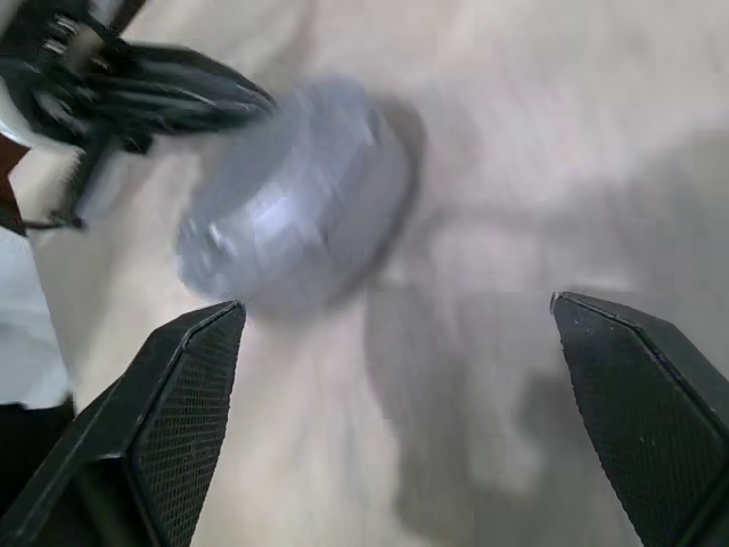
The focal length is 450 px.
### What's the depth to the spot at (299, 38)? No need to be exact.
26 centimeters.

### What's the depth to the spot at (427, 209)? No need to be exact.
15 centimeters.

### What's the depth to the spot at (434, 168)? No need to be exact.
16 centimeters.

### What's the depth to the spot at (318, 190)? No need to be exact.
13 centimeters.

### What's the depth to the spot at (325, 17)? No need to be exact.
25 centimeters.

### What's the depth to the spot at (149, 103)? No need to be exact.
16 centimeters.

